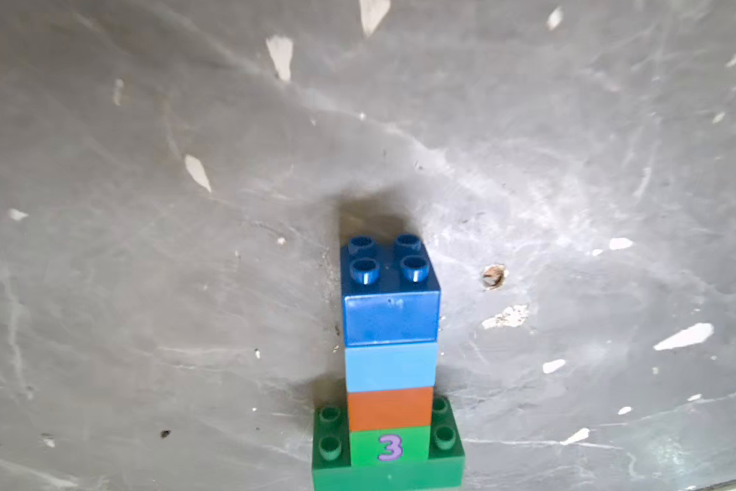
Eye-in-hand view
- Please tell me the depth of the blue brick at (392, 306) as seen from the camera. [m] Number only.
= 0.138
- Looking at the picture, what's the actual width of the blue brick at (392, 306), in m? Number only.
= 0.031
